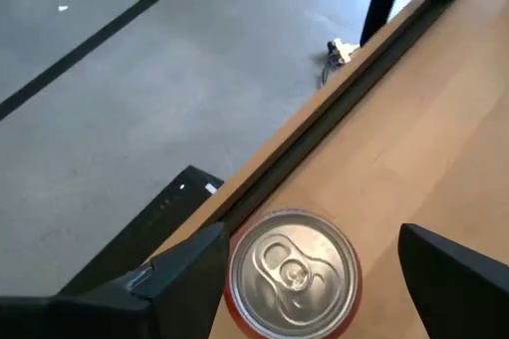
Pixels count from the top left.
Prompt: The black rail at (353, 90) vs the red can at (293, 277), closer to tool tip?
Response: the red can

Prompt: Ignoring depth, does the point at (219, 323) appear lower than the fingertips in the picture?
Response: yes

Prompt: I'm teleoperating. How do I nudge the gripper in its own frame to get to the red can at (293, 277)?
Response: left: 0.003 m, down: 0.024 m and forward: 0.012 m

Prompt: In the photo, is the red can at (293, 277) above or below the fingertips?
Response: below

